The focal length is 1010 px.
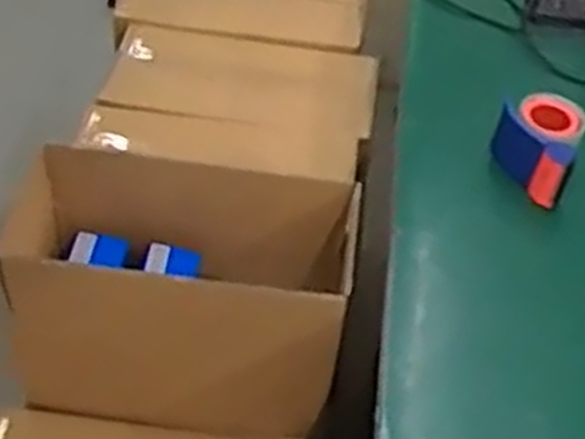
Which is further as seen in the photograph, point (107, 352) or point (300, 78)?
point (300, 78)

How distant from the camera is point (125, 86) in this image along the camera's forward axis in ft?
5.48

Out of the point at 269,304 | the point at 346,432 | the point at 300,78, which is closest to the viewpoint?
the point at 269,304

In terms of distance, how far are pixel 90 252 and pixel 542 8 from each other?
80.4 cm

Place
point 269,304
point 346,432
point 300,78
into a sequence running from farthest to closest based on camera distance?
point 300,78, point 346,432, point 269,304

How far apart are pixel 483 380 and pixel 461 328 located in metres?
0.07

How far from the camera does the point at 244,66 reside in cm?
171.6

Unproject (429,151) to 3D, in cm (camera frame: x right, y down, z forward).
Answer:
(18.1, -8.9, 135.6)

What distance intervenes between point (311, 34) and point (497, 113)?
17.63 inches

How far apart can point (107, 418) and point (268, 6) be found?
2.616ft

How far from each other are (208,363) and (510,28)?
27.76 inches

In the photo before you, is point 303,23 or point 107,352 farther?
point 303,23

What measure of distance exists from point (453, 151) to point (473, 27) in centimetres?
29.1

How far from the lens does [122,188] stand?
4.591 feet

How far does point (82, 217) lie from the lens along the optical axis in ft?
4.70

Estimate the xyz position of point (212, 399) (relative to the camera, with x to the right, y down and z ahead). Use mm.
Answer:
(-111, 247, 1372)

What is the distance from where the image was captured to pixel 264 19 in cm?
178.7

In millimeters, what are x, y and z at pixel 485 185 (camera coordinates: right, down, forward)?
(254, -44, 1345)

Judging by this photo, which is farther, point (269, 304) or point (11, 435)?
point (11, 435)

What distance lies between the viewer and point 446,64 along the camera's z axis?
58.95 inches

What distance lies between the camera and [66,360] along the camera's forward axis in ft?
4.53

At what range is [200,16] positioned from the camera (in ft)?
5.87

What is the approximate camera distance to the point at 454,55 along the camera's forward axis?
1515 mm
